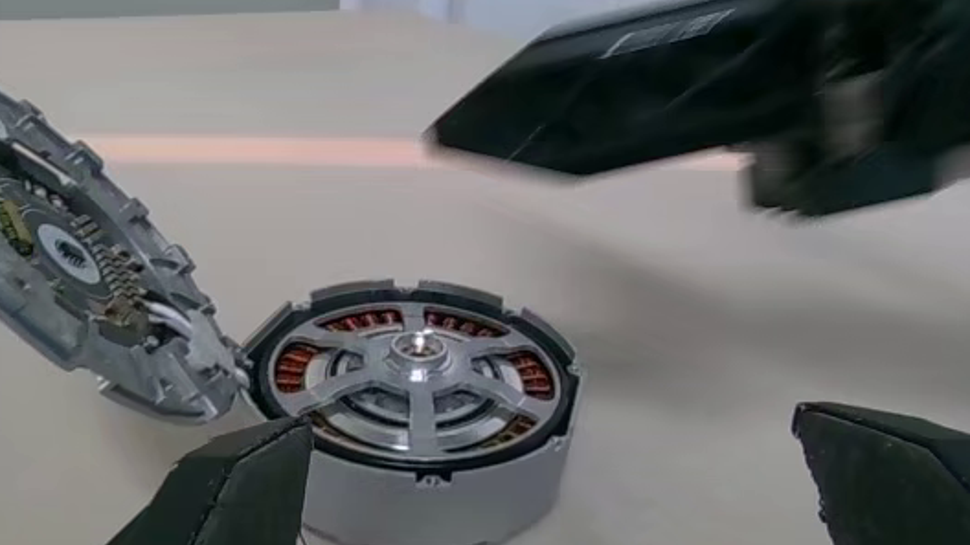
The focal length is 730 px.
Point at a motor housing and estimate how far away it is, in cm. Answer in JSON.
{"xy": [419, 456], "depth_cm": 14.8}
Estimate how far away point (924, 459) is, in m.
0.077
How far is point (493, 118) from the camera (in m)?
0.144
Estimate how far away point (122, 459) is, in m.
0.171
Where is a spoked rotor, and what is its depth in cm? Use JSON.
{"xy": [419, 366], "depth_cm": 16.8}
